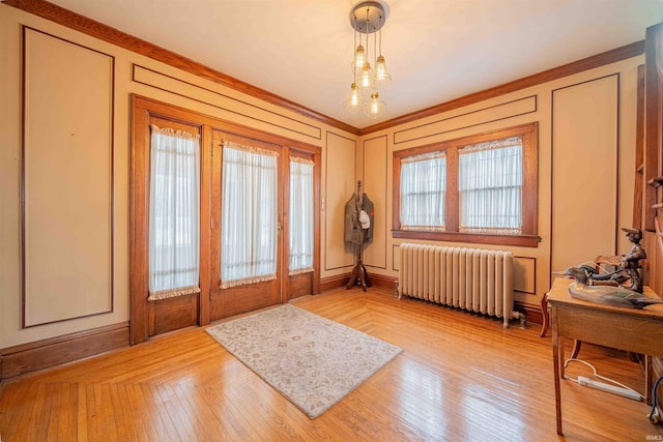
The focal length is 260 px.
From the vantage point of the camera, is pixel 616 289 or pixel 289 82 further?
pixel 289 82

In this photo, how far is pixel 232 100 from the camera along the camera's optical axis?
10.3 feet

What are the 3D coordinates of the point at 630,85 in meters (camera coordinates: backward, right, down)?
(-2.46, 2.86, -1.30)

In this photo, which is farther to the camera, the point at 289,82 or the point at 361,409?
the point at 289,82

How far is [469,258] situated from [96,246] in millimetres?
3894

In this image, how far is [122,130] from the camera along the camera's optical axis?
7.77ft

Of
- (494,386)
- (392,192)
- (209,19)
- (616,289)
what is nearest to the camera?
(616,289)

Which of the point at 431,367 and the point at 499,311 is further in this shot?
the point at 499,311

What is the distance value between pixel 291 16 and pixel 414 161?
267 cm

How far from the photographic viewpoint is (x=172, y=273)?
105 inches

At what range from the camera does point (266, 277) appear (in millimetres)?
3453

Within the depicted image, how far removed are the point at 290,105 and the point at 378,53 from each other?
155 centimetres

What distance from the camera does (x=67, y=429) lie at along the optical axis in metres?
1.43

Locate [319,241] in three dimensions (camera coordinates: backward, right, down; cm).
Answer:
(-413, -19, 33)

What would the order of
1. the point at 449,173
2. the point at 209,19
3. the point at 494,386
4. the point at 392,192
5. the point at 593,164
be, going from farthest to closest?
the point at 392,192
the point at 449,173
the point at 593,164
the point at 209,19
the point at 494,386

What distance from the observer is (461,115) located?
11.6 ft

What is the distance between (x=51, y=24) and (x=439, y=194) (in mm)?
4350

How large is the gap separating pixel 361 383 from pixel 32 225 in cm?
276

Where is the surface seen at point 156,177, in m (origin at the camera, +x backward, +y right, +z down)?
(-2.56, -1.74, -0.43)

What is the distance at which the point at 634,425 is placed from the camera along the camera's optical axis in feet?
4.80

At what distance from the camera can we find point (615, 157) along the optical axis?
2518 millimetres

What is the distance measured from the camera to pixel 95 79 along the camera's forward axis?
224 cm

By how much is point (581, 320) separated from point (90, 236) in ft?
11.7
